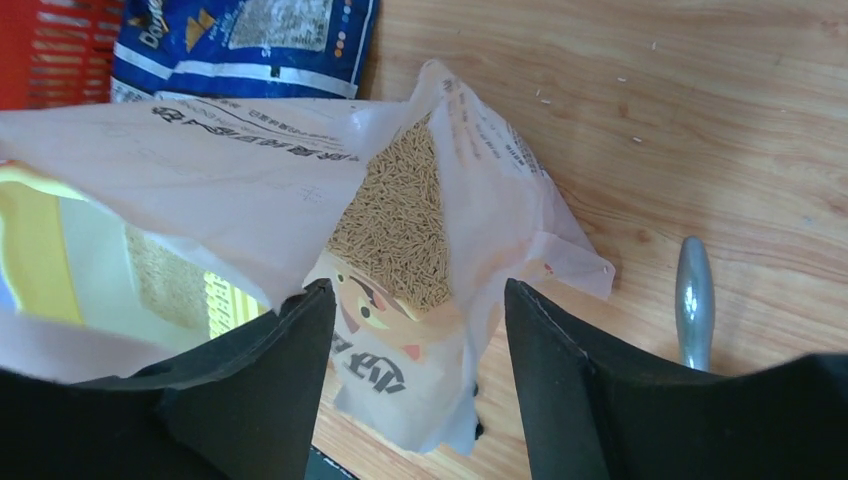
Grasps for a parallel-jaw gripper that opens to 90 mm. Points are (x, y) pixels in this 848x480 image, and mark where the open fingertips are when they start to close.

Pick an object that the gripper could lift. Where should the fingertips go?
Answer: [[654, 288], [732, 290]]

